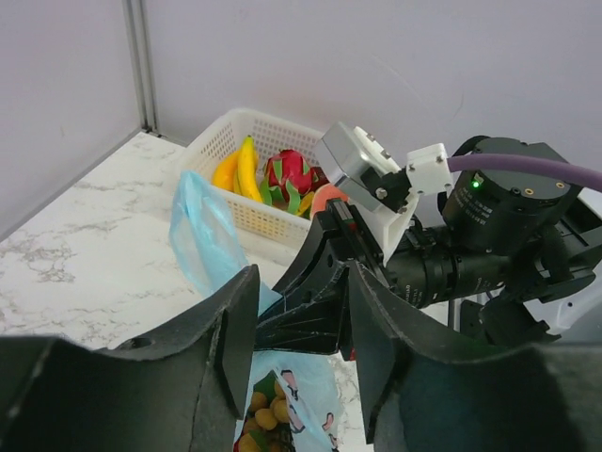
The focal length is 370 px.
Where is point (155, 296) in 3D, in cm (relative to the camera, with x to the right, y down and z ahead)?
(-22.4, 10.3, 54.8)

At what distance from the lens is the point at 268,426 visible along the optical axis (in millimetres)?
385

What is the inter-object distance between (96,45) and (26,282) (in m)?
0.41

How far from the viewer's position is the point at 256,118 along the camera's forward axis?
75.2 centimetres

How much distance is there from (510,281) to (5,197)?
688 millimetres

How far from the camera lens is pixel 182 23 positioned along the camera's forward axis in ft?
2.23

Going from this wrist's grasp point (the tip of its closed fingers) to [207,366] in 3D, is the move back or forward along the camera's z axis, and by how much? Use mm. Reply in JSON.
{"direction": "back", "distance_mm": 69}

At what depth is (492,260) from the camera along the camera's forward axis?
0.26 m

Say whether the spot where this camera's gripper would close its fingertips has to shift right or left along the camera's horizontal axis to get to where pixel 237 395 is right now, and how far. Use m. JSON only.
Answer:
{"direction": "left", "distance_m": 0.020}

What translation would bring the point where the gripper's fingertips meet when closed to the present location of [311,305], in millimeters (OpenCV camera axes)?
(5, 32, 89)

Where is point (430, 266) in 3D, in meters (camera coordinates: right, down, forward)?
(0.083, 0.027, 0.245)

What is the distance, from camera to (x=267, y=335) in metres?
0.26

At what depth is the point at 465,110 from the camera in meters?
0.64

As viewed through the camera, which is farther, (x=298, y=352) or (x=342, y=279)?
(x=298, y=352)

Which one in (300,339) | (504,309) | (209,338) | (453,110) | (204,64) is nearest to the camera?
(209,338)

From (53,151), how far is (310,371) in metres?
0.59

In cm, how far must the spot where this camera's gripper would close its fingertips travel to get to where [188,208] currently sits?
10.1

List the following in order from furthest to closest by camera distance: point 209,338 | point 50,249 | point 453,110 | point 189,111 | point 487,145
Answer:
point 189,111 > point 453,110 > point 50,249 > point 487,145 > point 209,338

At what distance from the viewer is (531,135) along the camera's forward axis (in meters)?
0.63

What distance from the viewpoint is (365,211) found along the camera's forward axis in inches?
8.99

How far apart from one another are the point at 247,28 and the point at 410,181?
60.1 cm

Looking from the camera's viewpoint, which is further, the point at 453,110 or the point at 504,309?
the point at 453,110

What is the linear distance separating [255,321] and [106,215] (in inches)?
22.98

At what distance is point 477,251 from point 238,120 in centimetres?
60.1

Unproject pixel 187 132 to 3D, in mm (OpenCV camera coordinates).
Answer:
(-276, -220, 854)

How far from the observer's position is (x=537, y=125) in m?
0.61

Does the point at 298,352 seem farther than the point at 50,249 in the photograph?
No
